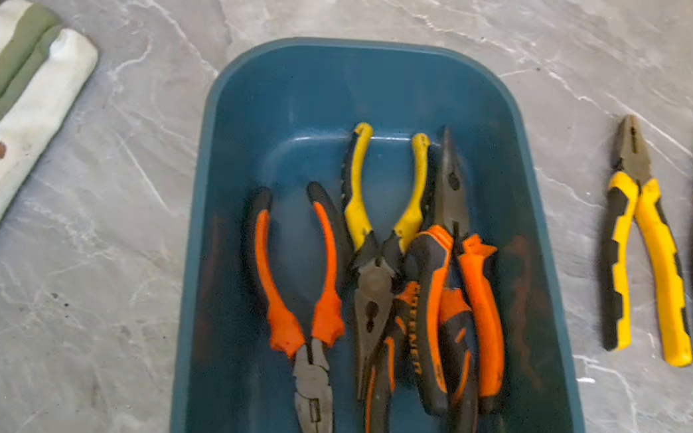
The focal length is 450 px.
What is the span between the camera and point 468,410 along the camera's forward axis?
21.2 cm

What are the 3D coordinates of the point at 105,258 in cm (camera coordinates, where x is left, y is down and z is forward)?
(12.9, 2.4, 27.5)

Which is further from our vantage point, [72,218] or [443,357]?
[72,218]

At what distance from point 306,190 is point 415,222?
6.7 centimetres

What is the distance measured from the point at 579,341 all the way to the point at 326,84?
212mm

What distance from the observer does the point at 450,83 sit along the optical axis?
0.271 metres

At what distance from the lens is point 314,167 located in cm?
29.7

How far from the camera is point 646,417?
225 mm

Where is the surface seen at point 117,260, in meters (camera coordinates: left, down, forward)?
(0.123, 0.025, 0.274)

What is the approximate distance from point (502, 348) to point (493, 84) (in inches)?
5.46

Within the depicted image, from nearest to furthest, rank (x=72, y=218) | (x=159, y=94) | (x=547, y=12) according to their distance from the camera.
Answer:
(x=72, y=218), (x=159, y=94), (x=547, y=12)

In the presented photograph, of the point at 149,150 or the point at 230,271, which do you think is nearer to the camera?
the point at 230,271

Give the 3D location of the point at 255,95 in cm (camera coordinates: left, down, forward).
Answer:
(4.7, -6.0, 26.8)

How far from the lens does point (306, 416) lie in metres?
0.218

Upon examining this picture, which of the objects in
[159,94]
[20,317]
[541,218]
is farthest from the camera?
[159,94]

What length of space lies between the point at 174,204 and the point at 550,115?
0.266 m

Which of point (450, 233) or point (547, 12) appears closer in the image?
point (450, 233)

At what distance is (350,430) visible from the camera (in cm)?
22.5

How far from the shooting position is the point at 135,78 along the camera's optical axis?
33.4cm

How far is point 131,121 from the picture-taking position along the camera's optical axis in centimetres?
31.8

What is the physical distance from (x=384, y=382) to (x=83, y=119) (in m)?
0.242

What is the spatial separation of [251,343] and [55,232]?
0.127m

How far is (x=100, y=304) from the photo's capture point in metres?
0.262
